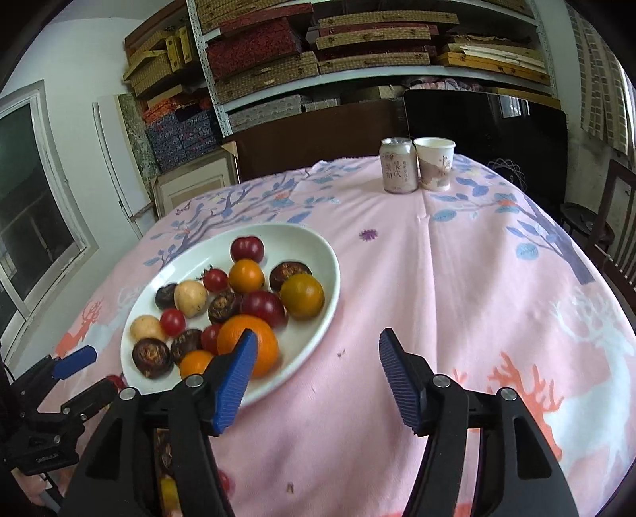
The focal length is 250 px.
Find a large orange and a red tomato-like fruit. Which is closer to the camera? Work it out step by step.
Large orange: pixel (268, 352), depth ≈ 16.3 cm
Red tomato-like fruit: pixel (250, 246), depth ≈ 27.3 cm
Depths: 16.3 < 27.3
Closer to the camera: large orange
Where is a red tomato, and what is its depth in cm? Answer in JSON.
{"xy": [208, 336], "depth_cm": 18.5}
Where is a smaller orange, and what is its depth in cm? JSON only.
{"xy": [246, 277], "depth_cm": 23.6}
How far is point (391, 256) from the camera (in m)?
0.267
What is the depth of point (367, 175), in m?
0.479
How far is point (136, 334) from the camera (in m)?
0.197
